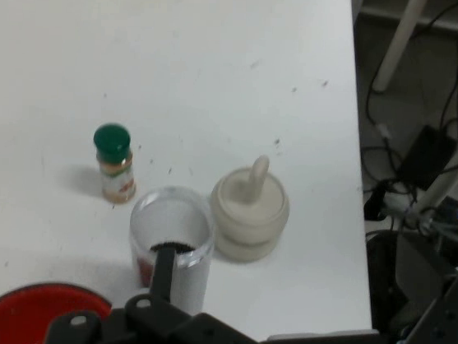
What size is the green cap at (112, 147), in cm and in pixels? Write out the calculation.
Actual size ≈ 4.0 cm
Edges: (112, 123), (112, 163)
Apparent size = 163 - 123 = 40 px
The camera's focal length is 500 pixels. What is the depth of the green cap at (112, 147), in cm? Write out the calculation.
Distance from the camera = focal length * actual size / apparent size = 500 * 4.0 / 40 = 50.0 cm
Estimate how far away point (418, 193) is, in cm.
126.7
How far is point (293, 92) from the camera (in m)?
0.688
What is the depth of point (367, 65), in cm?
153.6
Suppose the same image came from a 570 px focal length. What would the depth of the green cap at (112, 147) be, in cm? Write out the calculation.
Distance from the camera = focal length * actual size / apparent size = 570 * 4.0 / 40 = 57.0 cm
